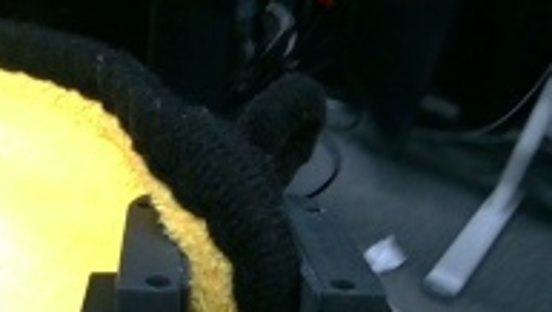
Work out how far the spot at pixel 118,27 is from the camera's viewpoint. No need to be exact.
1.45 meters
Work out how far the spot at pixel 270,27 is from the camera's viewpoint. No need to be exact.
1.72 meters
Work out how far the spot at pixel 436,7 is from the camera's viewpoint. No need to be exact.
1.40 meters
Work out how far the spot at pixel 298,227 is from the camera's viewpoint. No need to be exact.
0.09 meters
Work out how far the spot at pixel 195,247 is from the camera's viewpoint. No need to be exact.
0.09 meters
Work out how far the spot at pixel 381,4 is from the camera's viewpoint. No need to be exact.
1.62 meters
